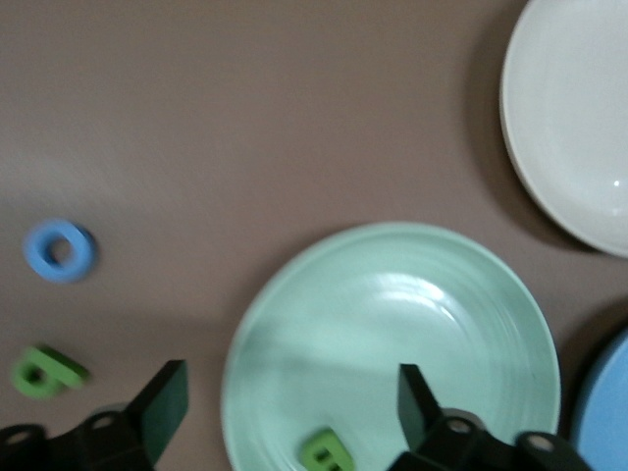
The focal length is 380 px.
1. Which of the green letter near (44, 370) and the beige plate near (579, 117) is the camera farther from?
the beige plate
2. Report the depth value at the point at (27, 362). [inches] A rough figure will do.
approx. 8 in
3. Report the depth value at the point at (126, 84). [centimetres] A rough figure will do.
approx. 22 cm
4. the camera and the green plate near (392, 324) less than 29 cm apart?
yep
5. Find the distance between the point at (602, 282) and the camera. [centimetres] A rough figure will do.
approx. 25 cm
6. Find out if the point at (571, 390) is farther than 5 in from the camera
yep
